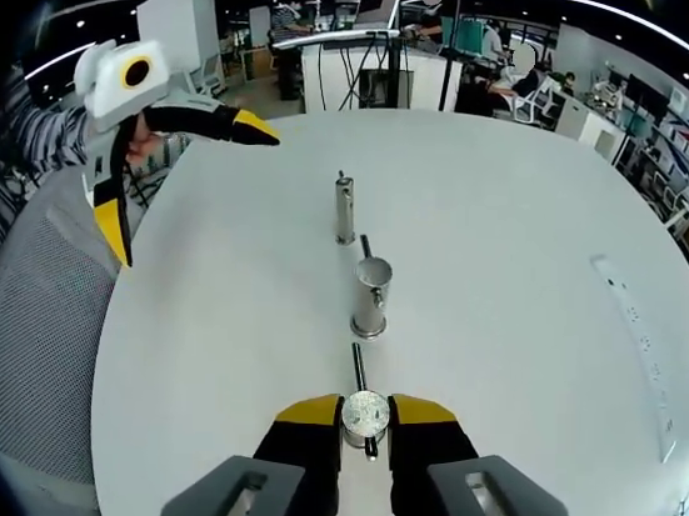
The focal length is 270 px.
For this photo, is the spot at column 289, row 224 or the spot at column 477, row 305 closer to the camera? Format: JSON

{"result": "spot at column 477, row 305"}

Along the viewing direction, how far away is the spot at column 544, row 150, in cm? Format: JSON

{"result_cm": 42.6}

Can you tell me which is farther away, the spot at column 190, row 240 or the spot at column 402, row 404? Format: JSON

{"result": "spot at column 190, row 240"}

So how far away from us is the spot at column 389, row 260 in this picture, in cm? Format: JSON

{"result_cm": 22.5}

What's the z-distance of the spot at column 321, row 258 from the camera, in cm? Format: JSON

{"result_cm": 22.8}

